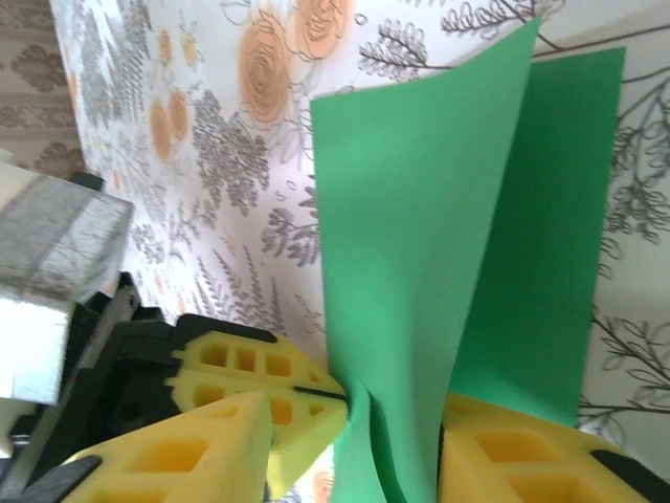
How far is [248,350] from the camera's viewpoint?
0.16 meters

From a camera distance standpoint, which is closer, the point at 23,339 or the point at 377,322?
the point at 23,339

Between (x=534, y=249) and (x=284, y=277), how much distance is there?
11.5 cm

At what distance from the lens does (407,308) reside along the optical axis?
121 millimetres

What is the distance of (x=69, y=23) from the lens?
0.46 meters

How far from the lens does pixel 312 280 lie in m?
0.16

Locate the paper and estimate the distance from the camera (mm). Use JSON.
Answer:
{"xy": [419, 232], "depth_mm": 112}

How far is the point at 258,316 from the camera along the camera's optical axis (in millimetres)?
211

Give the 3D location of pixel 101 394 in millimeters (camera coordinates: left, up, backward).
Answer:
(74, -45, -126)

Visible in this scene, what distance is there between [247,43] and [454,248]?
0.418 feet

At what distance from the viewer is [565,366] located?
3.53 inches

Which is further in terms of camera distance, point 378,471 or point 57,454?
point 378,471

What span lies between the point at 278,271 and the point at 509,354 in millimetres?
110

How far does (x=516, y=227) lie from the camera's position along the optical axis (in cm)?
9.2

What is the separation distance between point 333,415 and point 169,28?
0.22 m

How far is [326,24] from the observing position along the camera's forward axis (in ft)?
0.42

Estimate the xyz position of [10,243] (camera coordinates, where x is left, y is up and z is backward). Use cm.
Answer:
(7.0, 0.2, -8.7)

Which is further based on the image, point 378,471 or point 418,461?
point 378,471
